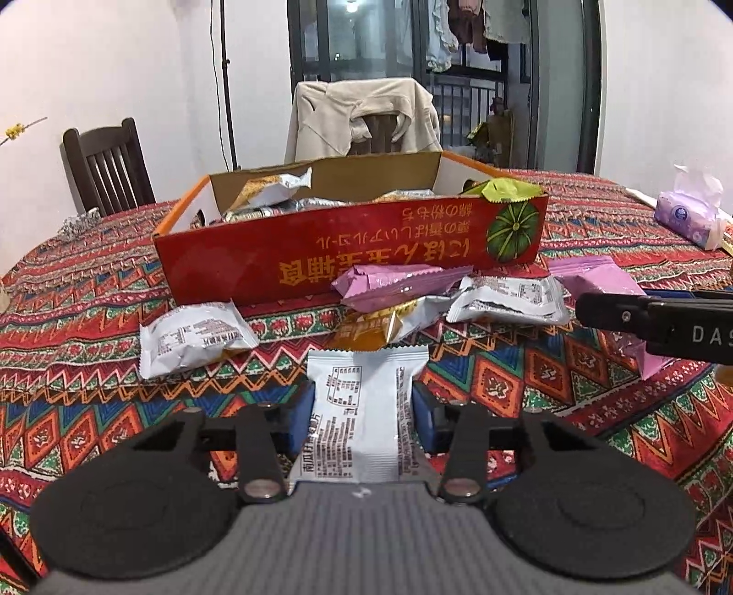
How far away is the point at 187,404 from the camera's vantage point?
0.569 ft

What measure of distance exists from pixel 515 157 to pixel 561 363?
3.935m

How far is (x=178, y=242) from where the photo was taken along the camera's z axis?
0.211 metres

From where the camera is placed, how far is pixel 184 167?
1451 millimetres

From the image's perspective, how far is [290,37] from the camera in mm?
1444

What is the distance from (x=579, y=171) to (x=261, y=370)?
116.46 inches

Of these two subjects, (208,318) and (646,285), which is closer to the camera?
(208,318)

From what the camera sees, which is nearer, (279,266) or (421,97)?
(279,266)

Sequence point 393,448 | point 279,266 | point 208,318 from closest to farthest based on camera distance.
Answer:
point 393,448 < point 208,318 < point 279,266

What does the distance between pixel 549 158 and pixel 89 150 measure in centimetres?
275.7

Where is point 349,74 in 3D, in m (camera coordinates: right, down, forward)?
(-0.084, -1.357, 1.690)

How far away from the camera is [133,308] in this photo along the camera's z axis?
260 millimetres

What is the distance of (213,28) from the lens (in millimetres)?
1132

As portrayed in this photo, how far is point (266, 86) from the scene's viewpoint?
1487 mm

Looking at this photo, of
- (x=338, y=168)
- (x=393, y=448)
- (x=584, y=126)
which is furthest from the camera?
(x=584, y=126)

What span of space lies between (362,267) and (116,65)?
4.086 feet

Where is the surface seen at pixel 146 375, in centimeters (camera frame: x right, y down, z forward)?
(-12.6, 4.1, 16.7)

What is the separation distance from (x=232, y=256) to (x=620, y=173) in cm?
319.9

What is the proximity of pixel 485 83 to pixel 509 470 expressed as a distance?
4395mm

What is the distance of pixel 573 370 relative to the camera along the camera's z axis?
184 millimetres

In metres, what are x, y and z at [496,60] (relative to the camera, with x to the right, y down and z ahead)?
(1.494, -2.760, 2.925)

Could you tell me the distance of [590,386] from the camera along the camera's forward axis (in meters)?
0.171

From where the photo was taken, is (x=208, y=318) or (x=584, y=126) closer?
(x=208, y=318)
